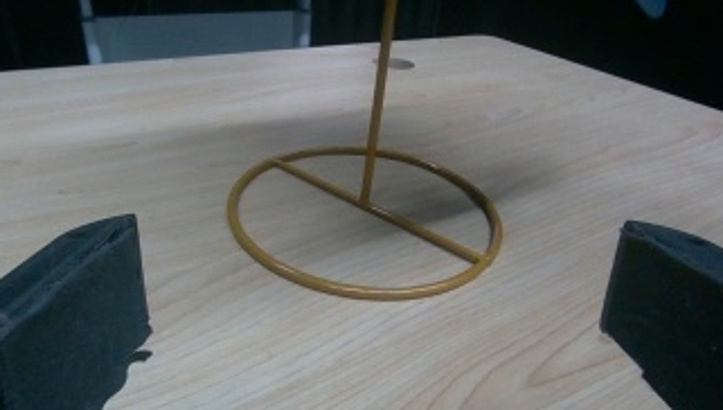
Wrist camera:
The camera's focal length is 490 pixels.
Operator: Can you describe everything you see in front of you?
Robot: A golden-brown metal stand with a ring-shaped base, a crossbar and a vertical rod sits on a light wood-grain table. Two dark gripper fingers reach in from the left and right, with nothing held between them. The background beyond the table is mostly dark.
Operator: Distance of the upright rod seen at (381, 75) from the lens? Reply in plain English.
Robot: Measured from the camera, the upright rod seen at (381, 75) is 25.2 centimeters away.
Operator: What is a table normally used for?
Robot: A table gives a flat, raised surface for placing things on or working at.
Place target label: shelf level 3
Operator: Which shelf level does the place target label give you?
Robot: Shelf level 3
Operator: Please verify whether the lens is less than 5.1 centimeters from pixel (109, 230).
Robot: nope
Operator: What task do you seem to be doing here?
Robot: Probably approaching a wire stand
